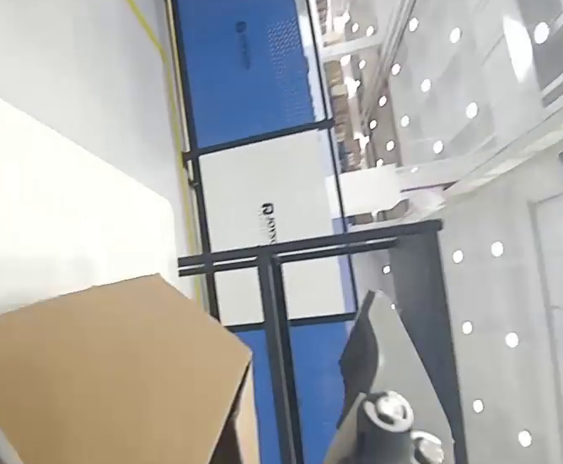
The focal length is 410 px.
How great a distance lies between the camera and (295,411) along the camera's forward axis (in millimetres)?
1169

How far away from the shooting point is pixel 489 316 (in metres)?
5.59

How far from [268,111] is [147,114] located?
0.92 meters

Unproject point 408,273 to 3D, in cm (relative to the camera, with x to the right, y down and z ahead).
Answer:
(29.0, 9.9, 103.8)

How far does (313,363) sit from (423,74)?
156.02 inches

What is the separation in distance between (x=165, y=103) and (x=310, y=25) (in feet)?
3.81

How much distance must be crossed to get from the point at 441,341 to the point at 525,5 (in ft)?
15.55

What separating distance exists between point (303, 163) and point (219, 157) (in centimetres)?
61.1

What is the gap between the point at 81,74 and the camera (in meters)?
1.71

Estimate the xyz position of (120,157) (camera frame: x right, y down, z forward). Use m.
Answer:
(-0.811, -0.394, 2.002)

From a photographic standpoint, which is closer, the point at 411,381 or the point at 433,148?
the point at 411,381

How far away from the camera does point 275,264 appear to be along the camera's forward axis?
1.10m

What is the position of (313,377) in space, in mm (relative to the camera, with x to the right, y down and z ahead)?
(240, 1042, 2946)

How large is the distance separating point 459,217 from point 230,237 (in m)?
3.93

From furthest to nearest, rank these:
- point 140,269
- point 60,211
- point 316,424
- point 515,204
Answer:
point 515,204, point 316,424, point 140,269, point 60,211

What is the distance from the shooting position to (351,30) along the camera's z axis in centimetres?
516.9

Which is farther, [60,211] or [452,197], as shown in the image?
[452,197]

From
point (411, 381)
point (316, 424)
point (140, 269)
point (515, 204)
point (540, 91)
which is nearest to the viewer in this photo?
point (411, 381)

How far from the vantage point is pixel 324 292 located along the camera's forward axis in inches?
118.45

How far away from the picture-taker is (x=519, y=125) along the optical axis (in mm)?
4659

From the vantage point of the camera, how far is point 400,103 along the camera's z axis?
5463mm

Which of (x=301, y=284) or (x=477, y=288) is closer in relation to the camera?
(x=301, y=284)

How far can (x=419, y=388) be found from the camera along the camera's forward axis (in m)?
0.10
